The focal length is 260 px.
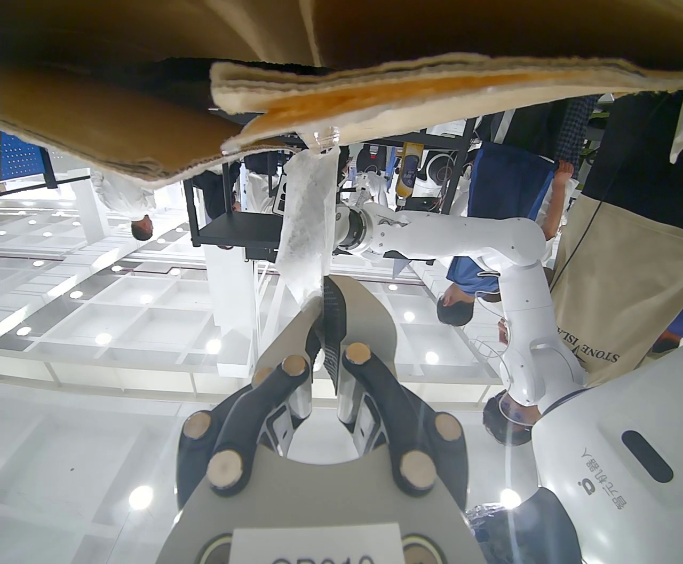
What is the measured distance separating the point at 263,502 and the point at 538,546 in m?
0.57

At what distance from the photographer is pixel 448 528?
0.05 metres

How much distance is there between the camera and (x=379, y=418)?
0.07 metres

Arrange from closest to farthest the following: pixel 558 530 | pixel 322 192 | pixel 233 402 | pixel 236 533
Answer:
pixel 236 533
pixel 233 402
pixel 322 192
pixel 558 530

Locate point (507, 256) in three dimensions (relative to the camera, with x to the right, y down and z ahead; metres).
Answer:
(0.324, -0.043, 0.471)

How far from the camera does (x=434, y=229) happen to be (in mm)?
458

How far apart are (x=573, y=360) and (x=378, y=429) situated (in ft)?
2.01

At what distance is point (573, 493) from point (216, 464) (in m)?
0.51

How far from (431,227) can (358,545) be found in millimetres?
468

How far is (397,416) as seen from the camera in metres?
0.07

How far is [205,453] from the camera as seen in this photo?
6.1cm

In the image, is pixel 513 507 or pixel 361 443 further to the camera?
pixel 513 507

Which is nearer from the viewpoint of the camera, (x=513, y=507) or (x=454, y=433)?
(x=454, y=433)

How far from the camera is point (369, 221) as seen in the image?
43.6cm

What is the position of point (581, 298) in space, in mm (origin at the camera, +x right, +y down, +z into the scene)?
(804, 61, 787)

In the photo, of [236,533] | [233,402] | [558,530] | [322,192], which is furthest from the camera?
[558,530]

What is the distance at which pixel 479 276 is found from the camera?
101.3 cm

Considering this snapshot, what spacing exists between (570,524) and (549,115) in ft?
3.82

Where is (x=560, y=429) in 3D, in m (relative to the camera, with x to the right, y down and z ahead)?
(0.351, 0.232, 0.373)

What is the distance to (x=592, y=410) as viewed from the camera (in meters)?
0.34

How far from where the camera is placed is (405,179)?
841 mm

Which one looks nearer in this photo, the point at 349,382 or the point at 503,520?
the point at 349,382

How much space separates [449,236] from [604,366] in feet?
2.75
